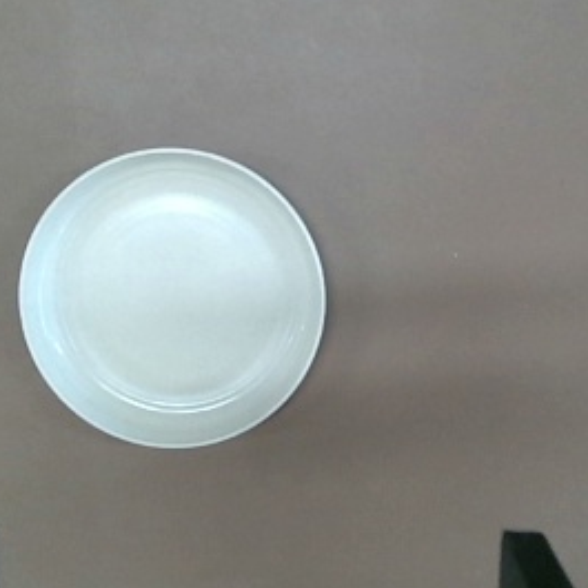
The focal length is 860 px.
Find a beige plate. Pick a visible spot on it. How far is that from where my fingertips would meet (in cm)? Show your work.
Where the fingertips would meet: pixel (255, 549), depth ≈ 16.4 cm
Beige plate: pixel (174, 298), depth ≈ 58.1 cm
Forward = object depth − fingertip depth = 58.1 − 16.4 = 41.7 cm
Right of the fingertips ≈ -8.2 cm
Down from the fingertips ≈ -1.8 cm
Distance = √(forward² + right² + down²) = √(41.7² + (-8.2)² + (-1.8)²) = 42.5 cm
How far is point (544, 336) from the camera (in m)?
0.585
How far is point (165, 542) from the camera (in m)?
0.602
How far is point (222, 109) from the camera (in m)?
0.568
